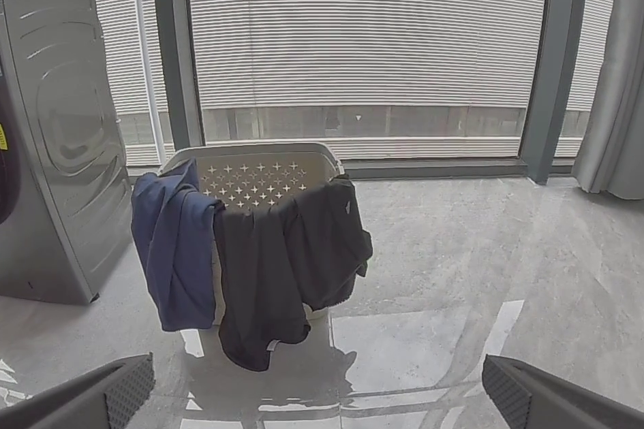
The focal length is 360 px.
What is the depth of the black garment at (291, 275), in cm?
67.3
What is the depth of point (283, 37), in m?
1.275
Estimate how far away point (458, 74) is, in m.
1.360
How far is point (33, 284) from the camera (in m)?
0.760
